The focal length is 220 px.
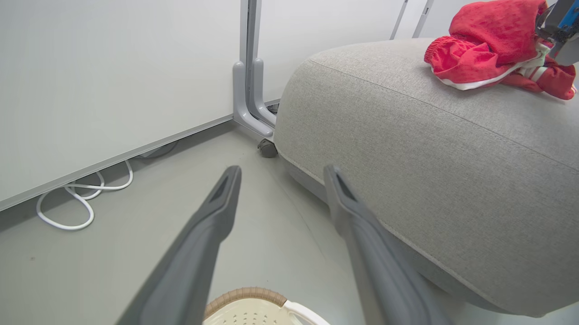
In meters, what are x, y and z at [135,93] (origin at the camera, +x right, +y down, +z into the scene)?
(-0.337, -0.134, 0.475)

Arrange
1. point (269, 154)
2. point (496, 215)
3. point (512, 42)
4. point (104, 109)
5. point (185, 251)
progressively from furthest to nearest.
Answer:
1. point (269, 154)
2. point (104, 109)
3. point (512, 42)
4. point (496, 215)
5. point (185, 251)

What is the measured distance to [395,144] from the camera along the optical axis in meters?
0.34

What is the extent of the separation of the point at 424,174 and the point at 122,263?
552 mm

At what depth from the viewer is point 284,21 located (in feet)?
2.31

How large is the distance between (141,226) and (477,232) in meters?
0.61

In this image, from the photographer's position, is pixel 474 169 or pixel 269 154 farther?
pixel 269 154

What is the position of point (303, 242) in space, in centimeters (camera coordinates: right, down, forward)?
(3.1, 19.8, 49.9)

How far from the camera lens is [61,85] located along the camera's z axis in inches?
14.57

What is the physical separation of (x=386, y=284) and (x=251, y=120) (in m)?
0.71

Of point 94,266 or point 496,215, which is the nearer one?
point 496,215

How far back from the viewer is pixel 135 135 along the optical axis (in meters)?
0.52

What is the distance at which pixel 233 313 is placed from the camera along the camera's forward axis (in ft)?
0.87

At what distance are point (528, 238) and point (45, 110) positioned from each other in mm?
757

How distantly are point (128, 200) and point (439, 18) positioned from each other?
150.0 cm

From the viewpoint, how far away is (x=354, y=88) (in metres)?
0.37

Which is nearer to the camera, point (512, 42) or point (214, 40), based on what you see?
point (512, 42)

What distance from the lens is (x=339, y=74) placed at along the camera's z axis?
1.280 feet

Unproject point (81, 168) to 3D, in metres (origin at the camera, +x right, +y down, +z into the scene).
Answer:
(-0.450, 0.029, 0.462)

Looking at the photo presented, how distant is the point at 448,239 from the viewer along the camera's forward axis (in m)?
0.33

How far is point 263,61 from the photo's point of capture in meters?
0.73

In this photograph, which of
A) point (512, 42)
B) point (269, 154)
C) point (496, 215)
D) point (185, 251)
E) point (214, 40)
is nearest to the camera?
point (185, 251)

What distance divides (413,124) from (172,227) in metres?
0.51
